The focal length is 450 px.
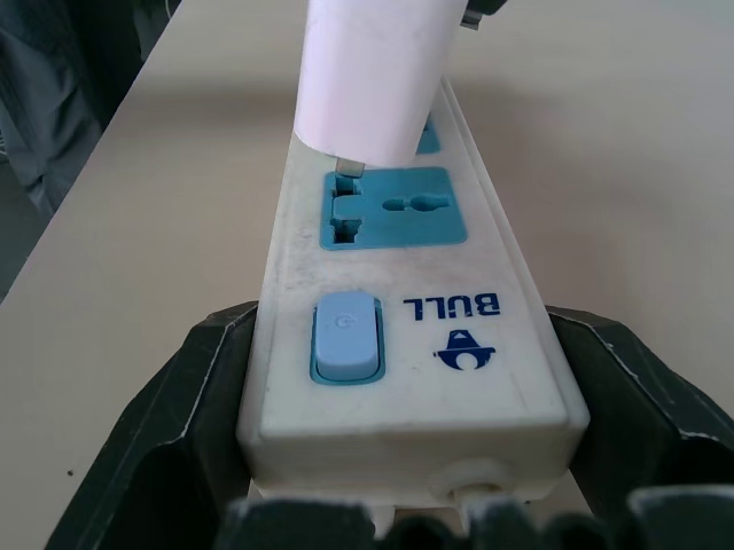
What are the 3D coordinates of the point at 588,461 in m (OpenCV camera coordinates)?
(0.037, 0.030, 0.072)

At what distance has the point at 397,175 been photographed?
0.12 metres

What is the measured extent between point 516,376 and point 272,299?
0.153 ft

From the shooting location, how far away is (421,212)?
0.10 m

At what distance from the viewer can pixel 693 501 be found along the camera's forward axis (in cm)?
4.9

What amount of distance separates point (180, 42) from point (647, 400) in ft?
1.18

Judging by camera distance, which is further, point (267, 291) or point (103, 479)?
point (267, 291)

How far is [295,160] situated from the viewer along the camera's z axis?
12.8 cm

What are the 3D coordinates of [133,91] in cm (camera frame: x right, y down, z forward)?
(-13.3, -10.7, 26.2)

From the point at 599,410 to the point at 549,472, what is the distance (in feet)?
0.05

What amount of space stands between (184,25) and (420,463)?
1.269 ft

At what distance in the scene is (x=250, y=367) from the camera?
0.08m

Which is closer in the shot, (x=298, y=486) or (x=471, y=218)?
(x=298, y=486)

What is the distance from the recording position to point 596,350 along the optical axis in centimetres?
7.1

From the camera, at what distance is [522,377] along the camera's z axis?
7.2cm

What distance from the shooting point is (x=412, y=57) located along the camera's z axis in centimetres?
6.7

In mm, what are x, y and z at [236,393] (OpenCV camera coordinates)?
(-20, 19, 73)

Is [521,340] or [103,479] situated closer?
[103,479]

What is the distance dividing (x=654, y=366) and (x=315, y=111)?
0.215 ft

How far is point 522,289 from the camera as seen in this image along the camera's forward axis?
8.6cm
